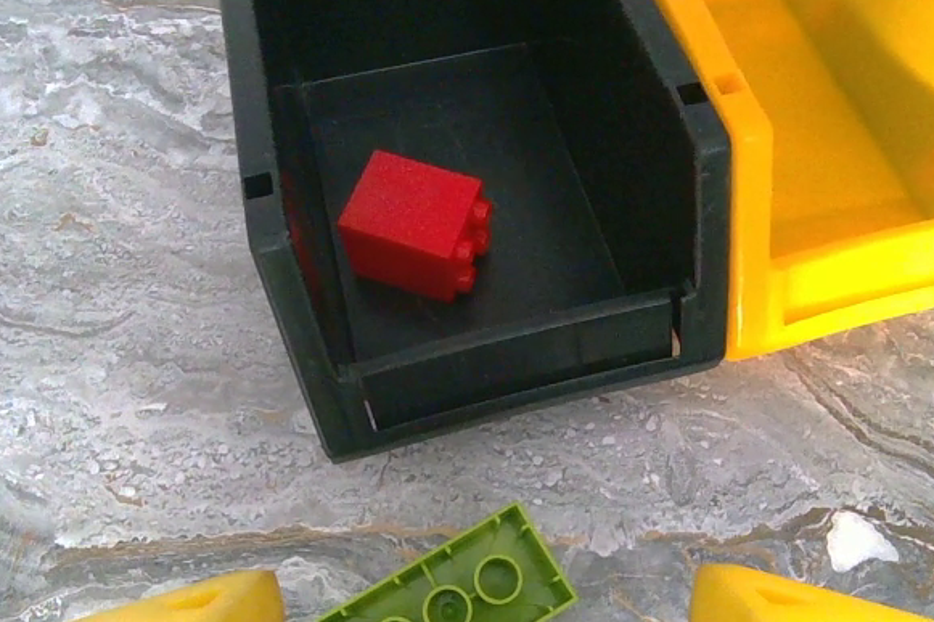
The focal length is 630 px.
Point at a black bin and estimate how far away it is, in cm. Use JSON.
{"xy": [553, 90], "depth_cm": 25.2}
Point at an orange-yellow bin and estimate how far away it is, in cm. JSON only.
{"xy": [843, 82], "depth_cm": 25.9}
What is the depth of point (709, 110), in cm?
16.0
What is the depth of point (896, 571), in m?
0.193
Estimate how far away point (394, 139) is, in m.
0.253
